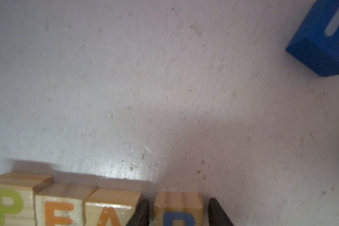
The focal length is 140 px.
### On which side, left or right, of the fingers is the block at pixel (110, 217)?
left

